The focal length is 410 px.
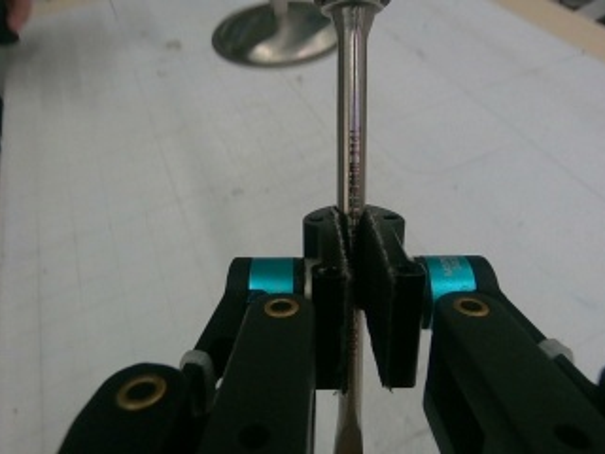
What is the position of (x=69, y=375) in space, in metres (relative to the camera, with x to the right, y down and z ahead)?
(-0.122, 0.077, 0.214)

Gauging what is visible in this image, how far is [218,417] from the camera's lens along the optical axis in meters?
0.048

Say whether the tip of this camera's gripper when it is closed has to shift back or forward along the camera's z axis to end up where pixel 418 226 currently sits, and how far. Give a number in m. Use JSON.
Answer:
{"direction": "forward", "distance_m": 0.144}

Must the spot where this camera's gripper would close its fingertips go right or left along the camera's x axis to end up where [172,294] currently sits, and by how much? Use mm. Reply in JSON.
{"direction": "left", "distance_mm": 86}

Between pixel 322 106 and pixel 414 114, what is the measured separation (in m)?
0.076

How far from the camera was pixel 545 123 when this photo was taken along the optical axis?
30.7 centimetres

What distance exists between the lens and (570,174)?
273mm

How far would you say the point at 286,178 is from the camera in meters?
0.292

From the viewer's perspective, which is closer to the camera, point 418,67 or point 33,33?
point 418,67

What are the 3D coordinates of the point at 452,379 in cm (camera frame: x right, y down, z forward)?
(2.4, 2.4, 6.4)

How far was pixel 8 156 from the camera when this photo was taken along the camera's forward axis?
335 mm

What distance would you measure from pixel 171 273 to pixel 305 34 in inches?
11.25

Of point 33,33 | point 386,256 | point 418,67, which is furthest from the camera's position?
point 33,33

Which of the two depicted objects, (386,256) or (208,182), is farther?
(208,182)

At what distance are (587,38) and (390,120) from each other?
22.5 cm

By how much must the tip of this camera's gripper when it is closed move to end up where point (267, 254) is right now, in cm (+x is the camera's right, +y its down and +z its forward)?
(-3.2, 1.0, 14.0)

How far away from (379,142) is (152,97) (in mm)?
211

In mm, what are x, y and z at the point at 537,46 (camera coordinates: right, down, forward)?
(220, -169, 378)

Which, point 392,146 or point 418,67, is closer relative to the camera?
point 392,146

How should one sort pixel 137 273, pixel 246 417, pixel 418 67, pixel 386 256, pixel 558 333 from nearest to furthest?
pixel 246 417 → pixel 386 256 → pixel 558 333 → pixel 137 273 → pixel 418 67

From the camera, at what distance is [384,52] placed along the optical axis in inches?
15.40

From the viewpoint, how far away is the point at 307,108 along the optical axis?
0.342 m

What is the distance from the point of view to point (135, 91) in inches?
15.00

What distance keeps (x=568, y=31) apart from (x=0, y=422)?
0.530 metres

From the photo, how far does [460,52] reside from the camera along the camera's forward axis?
38.1 cm

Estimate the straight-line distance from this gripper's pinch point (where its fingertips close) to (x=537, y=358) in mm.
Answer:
62

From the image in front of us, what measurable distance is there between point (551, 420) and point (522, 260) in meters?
0.214
